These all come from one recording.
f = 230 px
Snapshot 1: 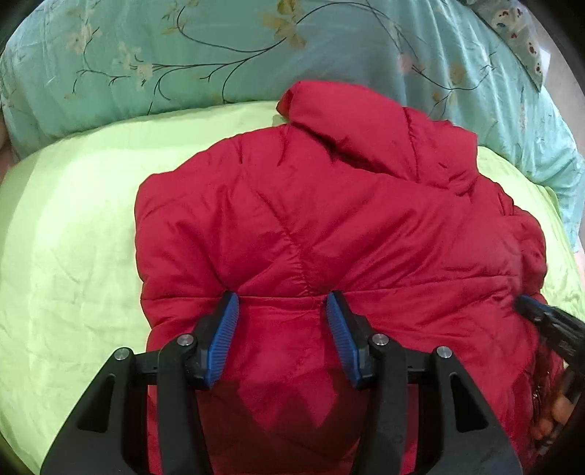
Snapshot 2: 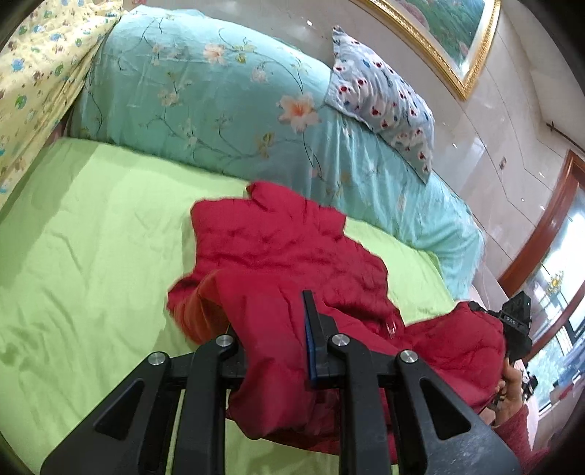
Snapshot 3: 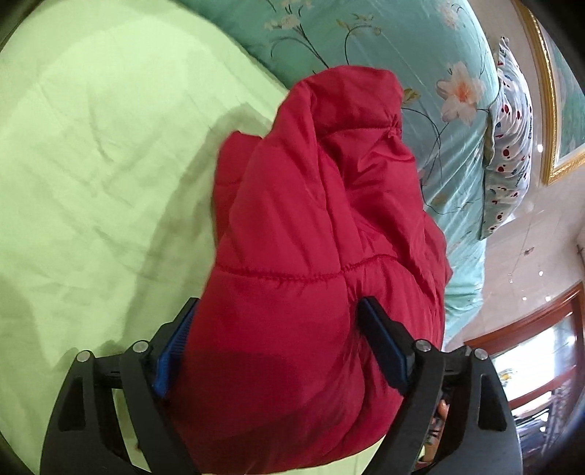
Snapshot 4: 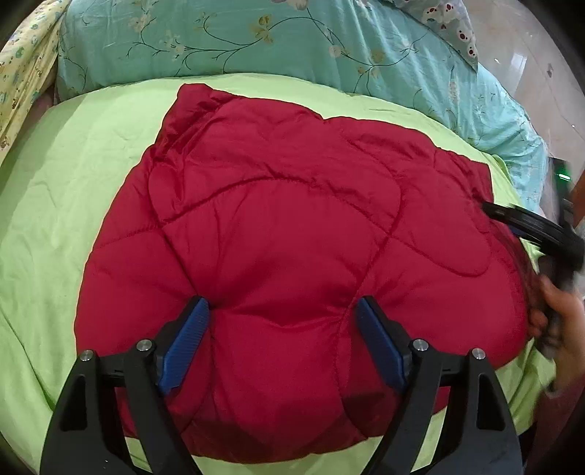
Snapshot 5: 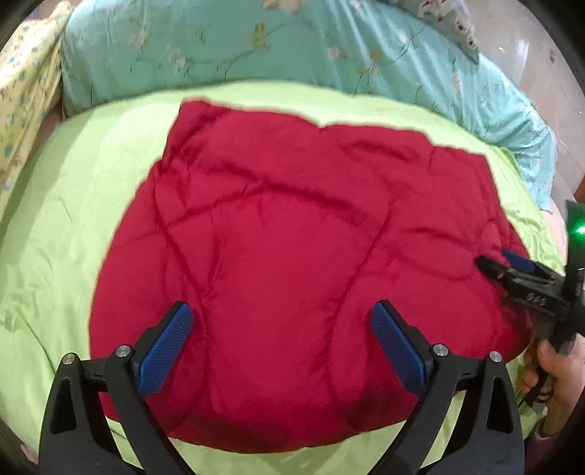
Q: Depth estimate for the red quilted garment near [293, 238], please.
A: approx. 0.127 m
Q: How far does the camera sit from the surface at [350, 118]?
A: approx. 0.382 m
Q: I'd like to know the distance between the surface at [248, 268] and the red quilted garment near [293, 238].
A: approx. 0.031 m
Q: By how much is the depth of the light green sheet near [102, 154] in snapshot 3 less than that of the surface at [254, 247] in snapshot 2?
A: 0.255 m
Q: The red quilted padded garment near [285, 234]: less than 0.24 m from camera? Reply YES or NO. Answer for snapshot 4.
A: YES
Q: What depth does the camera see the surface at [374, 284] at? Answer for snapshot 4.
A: approx. 0.115 m
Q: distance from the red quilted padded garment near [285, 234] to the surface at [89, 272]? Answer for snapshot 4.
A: approx. 0.120 m
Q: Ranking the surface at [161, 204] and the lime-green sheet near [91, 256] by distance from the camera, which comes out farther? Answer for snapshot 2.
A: the surface at [161, 204]
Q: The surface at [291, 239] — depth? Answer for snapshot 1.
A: approx. 0.124 m
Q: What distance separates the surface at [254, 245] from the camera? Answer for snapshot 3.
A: approx. 0.088 m
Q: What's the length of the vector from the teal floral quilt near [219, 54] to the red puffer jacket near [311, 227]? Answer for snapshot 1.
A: approx. 0.222 m
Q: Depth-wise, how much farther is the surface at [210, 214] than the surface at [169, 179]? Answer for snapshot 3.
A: approx. 0.021 m
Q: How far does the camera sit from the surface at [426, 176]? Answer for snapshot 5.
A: approx. 0.179 m
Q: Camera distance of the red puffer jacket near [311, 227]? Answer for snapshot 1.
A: approx. 0.126 m
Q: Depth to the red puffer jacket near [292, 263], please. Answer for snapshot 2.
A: approx. 0.355 m
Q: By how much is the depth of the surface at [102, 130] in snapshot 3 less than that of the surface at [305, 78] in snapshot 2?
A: 0.334 m
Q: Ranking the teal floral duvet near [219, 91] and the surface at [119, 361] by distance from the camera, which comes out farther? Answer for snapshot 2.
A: the teal floral duvet near [219, 91]
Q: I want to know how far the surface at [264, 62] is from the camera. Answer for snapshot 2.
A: approx. 0.382 m
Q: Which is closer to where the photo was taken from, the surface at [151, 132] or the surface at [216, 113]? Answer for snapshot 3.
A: the surface at [151, 132]
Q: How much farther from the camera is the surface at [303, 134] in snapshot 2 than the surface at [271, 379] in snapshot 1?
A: 0.413 m
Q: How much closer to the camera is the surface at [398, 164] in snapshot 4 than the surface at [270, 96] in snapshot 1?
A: 0.062 m
